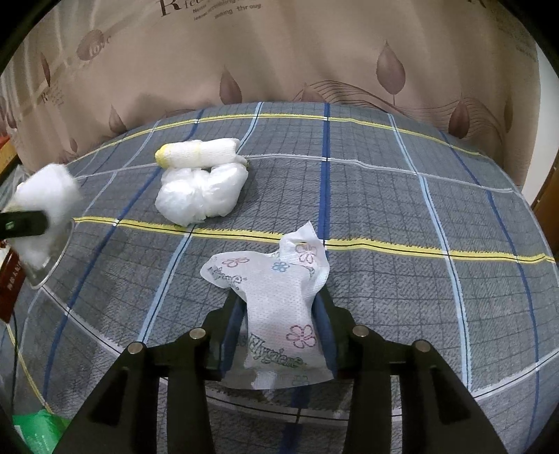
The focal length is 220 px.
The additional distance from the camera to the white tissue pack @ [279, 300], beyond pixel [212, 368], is 3.4cm.
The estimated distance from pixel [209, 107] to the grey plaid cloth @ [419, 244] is 38.5cm.
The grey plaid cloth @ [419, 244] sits 13.9cm from the camera.
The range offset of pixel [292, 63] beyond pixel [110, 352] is 14.8cm.
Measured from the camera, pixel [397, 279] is 12.3cm away.
